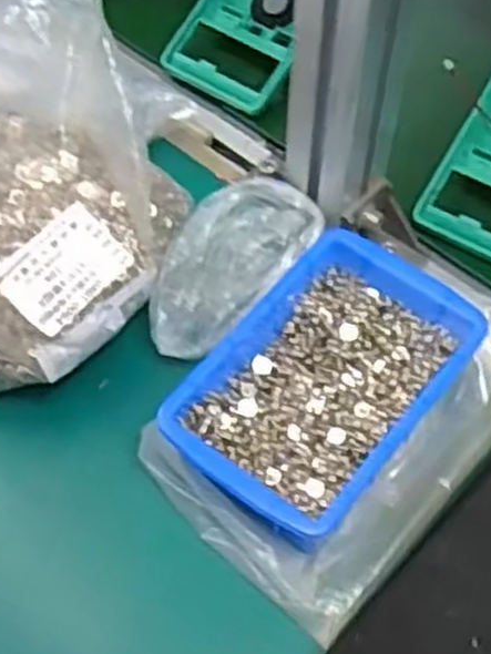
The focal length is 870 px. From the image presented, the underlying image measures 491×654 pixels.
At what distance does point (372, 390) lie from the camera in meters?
0.44

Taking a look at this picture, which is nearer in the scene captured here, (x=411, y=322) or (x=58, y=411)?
(x=411, y=322)

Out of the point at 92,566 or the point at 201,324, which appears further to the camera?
the point at 92,566

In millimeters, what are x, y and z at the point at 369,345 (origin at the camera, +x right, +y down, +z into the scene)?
(63, 10, 451)

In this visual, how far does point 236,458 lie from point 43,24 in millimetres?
218

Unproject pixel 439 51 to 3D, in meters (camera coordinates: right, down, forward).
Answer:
(0.164, -0.231, 0.785)

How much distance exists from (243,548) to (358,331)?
126 mm

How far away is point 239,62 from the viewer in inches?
23.21

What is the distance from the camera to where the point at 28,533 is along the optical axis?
50.5 cm

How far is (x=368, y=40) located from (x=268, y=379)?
0.529 ft

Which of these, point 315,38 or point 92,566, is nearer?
point 315,38

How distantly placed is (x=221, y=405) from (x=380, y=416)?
7.8cm

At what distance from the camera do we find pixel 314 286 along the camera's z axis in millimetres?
462

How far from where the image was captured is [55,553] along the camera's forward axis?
0.51 meters

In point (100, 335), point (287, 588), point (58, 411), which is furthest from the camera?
point (58, 411)

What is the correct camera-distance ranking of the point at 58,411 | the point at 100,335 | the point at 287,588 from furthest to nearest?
the point at 58,411 → the point at 100,335 → the point at 287,588

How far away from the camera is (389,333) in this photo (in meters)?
0.45

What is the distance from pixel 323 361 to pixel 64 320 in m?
0.13

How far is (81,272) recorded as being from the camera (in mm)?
430

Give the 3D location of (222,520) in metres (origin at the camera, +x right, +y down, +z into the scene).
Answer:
(-0.011, 0.093, 0.413)

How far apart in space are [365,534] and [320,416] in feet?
0.20

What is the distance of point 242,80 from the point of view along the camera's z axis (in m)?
0.58

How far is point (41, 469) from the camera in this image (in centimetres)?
50.5
